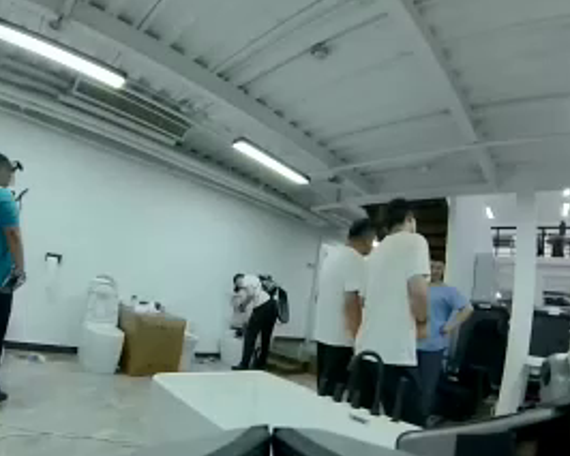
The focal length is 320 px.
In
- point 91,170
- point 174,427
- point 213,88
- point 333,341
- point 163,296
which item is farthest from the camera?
point 163,296

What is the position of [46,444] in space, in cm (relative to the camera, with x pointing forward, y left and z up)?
(128.5, 131.7, -116.2)

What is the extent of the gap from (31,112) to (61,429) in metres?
3.26

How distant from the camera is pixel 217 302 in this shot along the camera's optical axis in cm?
459.5

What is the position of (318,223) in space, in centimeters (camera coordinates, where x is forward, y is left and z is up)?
(587.9, -60.0, 8.3)

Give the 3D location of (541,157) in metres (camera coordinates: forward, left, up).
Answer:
(3.126, -2.827, 0.849)

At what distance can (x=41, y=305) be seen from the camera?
2.95 meters

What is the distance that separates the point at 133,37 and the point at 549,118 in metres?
3.65

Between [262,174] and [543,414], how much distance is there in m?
4.96

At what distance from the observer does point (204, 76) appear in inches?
108.34

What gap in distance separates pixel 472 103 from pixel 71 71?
12.623ft

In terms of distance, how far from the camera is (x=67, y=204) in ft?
10.70

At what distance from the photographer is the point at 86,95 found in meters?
2.83

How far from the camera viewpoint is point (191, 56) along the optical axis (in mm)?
2663

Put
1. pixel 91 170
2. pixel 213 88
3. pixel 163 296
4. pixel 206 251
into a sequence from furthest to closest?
pixel 206 251
pixel 163 296
pixel 91 170
pixel 213 88

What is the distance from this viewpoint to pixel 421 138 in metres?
3.39

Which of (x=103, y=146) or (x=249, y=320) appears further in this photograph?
(x=249, y=320)

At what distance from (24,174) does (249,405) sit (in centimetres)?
334.2

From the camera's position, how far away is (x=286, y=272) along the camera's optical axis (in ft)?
18.59

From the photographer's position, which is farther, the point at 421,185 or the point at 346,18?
the point at 421,185

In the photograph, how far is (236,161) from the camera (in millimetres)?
4684

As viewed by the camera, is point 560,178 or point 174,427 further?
point 560,178

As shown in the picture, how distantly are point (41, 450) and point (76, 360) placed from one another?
1.98 metres
